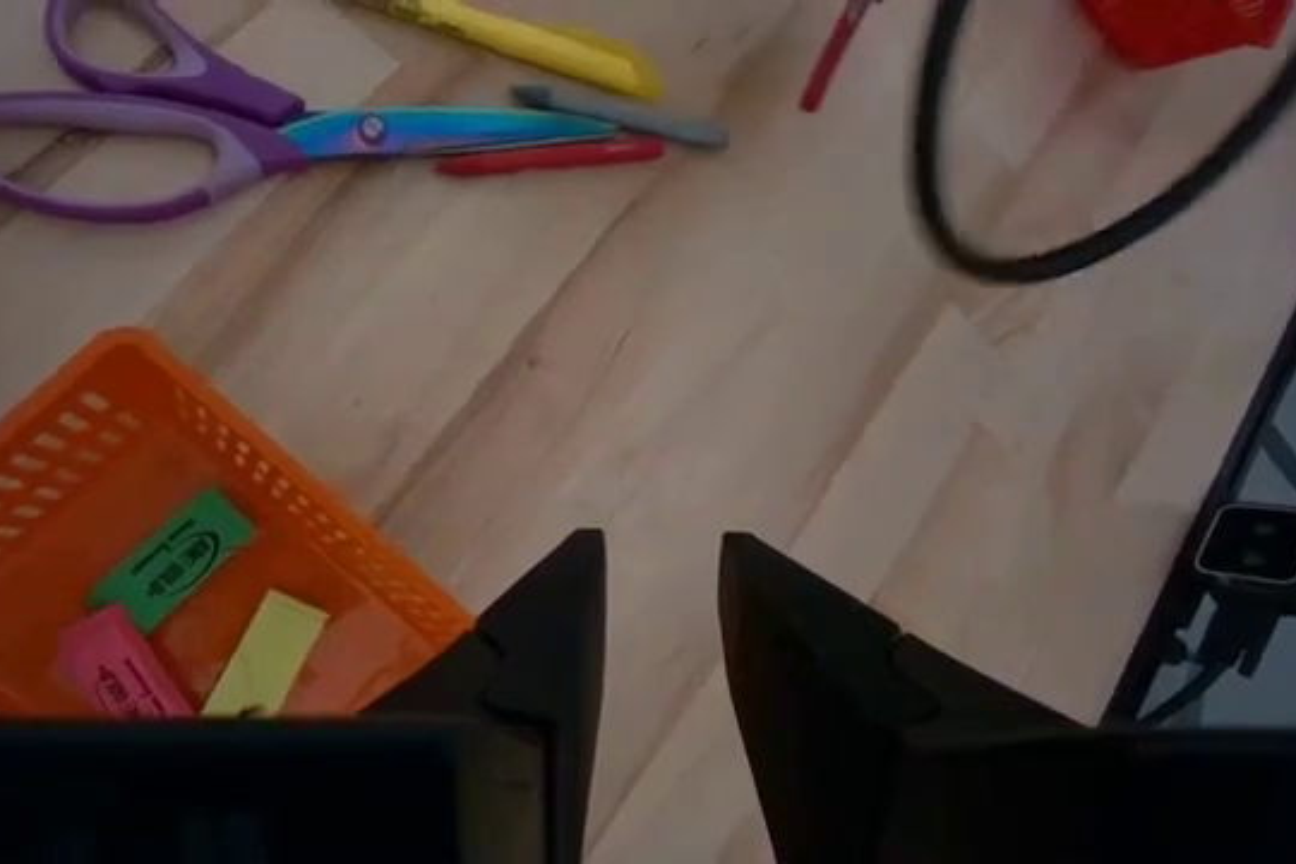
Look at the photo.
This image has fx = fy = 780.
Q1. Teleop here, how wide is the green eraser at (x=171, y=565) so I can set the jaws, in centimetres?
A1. 2.0 centimetres

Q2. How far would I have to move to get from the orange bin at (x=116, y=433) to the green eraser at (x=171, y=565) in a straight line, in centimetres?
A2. 4.2 centimetres

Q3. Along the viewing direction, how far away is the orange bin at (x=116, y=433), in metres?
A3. 0.221 metres

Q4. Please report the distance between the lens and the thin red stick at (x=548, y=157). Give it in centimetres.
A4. 28.3 centimetres

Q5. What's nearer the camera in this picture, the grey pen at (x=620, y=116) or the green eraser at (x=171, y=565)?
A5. the green eraser

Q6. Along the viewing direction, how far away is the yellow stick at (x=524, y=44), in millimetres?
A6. 280 millimetres

